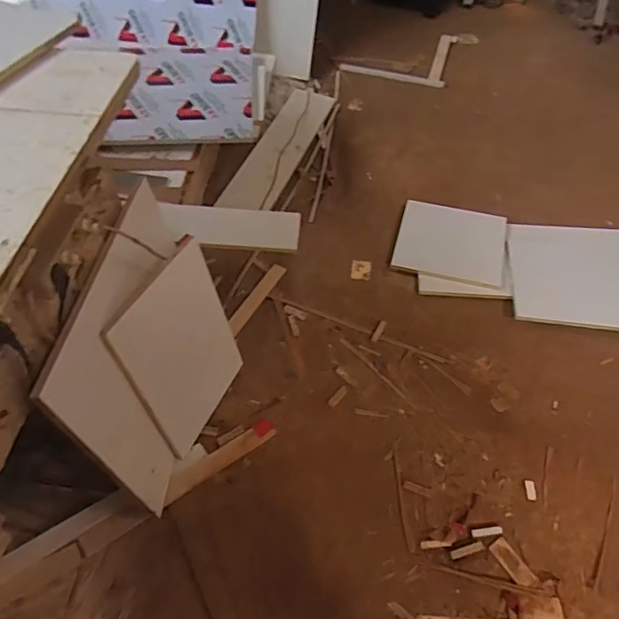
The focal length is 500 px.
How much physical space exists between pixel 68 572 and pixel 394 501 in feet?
2.62

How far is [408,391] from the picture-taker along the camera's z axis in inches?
59.45

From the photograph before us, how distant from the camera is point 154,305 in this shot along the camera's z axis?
3.936 ft

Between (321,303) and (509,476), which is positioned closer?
(509,476)

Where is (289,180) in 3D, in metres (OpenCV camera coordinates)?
(-0.081, -0.523, 2.063)

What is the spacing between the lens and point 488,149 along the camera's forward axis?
2.15 meters

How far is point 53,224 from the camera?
849 mm

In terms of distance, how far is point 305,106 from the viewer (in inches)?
92.20

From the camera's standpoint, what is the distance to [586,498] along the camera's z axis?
1310 millimetres

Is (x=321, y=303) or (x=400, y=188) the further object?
(x=400, y=188)

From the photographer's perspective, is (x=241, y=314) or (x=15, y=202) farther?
(x=241, y=314)

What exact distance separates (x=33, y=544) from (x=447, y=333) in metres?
1.26

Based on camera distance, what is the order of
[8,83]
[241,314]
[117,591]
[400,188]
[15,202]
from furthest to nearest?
1. [400,188]
2. [241,314]
3. [117,591]
4. [8,83]
5. [15,202]

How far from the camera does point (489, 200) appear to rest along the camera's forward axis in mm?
1926

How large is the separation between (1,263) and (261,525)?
892mm

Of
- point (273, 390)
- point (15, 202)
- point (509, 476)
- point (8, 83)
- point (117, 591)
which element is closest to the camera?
point (15, 202)

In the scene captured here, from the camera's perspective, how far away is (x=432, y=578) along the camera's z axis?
1197mm

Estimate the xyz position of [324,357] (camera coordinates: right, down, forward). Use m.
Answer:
(0.049, 0.152, 1.578)

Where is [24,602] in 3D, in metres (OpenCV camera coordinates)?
(-0.628, 0.648, 1.116)

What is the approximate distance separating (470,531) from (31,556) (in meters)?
1.06

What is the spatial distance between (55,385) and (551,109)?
7.543ft

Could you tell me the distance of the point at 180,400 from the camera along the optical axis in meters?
1.33

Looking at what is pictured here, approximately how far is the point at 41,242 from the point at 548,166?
1.92 metres
